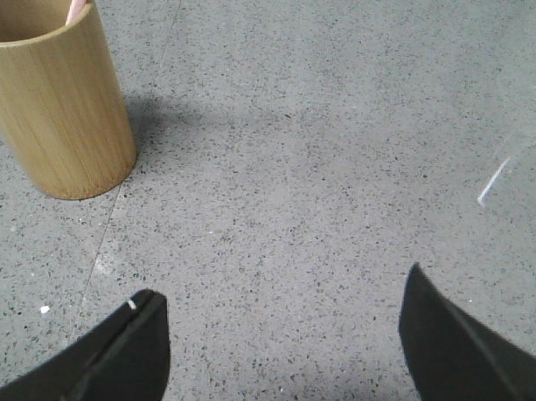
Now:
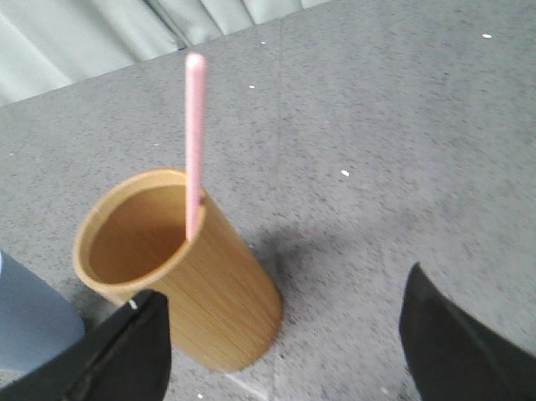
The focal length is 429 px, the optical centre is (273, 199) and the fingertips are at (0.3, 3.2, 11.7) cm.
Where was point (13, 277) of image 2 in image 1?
out of view
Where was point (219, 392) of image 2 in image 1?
[52, 214]
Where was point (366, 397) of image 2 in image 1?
[194, 235]
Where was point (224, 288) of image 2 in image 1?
[87, 97]
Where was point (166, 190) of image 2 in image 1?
out of view
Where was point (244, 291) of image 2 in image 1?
[105, 114]
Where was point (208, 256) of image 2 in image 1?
[81, 51]
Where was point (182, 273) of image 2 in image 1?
[49, 50]
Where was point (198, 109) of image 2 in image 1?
out of view
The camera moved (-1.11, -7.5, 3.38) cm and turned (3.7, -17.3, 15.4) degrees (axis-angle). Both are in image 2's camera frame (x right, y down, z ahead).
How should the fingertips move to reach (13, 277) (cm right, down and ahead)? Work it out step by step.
In image 1: out of view, so can't triangulate
Depth: about 30.5 cm
Right of the camera: about -18.3 cm
Down from the camera: about 5.5 cm
From the fingertips = (right, down, depth) - fingertips = (-18.3, 5.5, 30.5) - (0.3, 3.2, 11.7) = (-18.6, 2.3, 18.8) cm
Would closing now pinch that exact spot? no
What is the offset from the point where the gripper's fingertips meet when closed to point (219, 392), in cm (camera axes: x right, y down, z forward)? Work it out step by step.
In image 1: (52, 214)
Lens distortion: small
Corrected for the turn = (52, 214) rotated by (-3.7, 17.3, -15.4) degrees = (209, 276)
Parallax in y = 276 - 392 = -116 px
Pixels from centre = 276 - 199 = 77 px
Depth = (focal length * move down - pixels from centre * move ahead) / parallax = (429 * (-7.5) - 77 * 3.38) / (-116) = (-3217.5 - 260.26) / (-116) = -3477.76 / (-116) = 30.0 cm
Right of the camera = (x - centre x) * depth / focal length = (219 - 273) * 30.0 / 429 = -3.8 cm
Down from the camera = (y - centre y) * depth / focal length = (392 - 199) * 30.0 / 429 = 13.5 cm
From the fingertips = (right, down, depth) - fingertips = (-3.8, 13.5, 30.0) - (0.3, 3.2, 11.7) = (-4.1, 10.3, 18.3) cm
Would closing now pinch that exact spot? no
